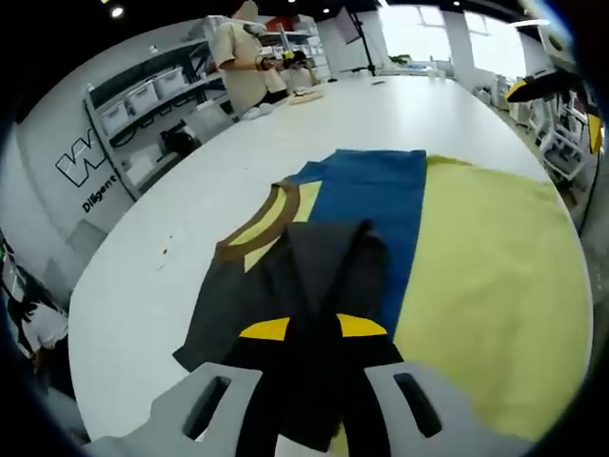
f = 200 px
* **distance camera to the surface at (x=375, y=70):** 1.47 m
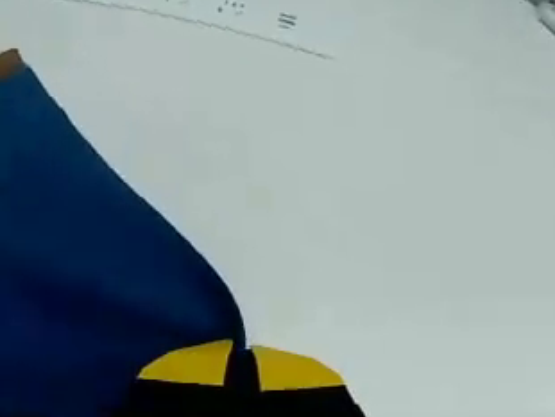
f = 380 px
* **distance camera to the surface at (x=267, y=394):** 0.09 m
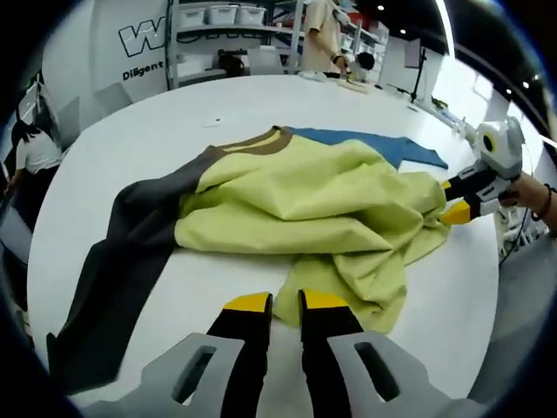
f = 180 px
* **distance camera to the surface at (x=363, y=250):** 0.13 m
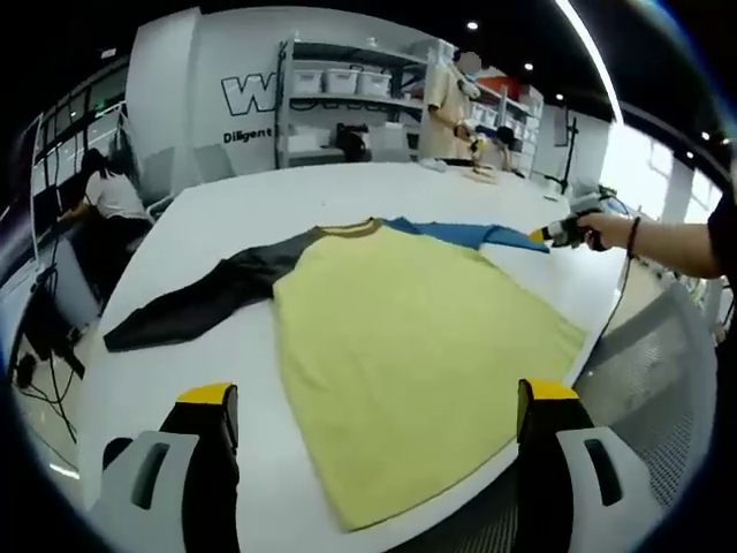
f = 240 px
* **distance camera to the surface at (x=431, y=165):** 1.17 m
